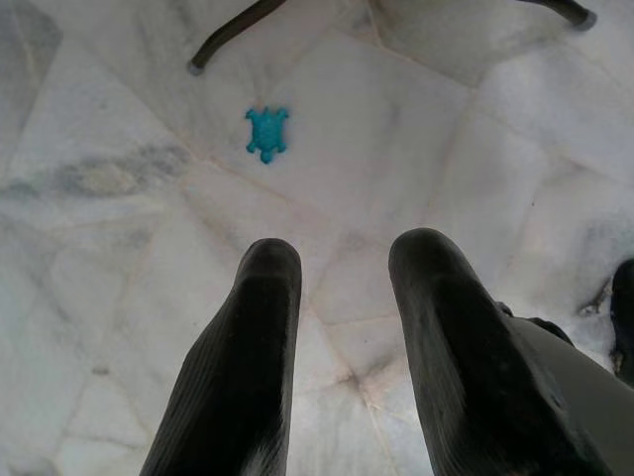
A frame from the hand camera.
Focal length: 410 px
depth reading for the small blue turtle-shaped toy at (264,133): 66.8 cm.
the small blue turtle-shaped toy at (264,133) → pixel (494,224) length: 40.0 cm.
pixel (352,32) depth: 65.8 cm.
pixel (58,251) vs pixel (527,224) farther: Pixel (58,251).
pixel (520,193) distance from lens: 62.7 cm.
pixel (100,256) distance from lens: 72.5 cm.
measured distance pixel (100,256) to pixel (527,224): 73.3 cm.
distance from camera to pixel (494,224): 63.2 cm.
